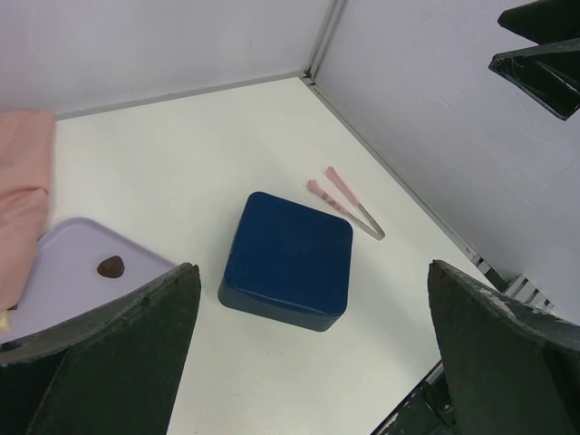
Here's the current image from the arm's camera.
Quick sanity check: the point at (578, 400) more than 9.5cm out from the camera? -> No
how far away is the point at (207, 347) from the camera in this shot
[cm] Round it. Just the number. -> 54
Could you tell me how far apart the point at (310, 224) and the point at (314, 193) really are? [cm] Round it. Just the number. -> 15
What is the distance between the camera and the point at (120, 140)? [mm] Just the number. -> 712
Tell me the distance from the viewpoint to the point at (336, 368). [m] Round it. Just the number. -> 0.58
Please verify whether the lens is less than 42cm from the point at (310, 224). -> No
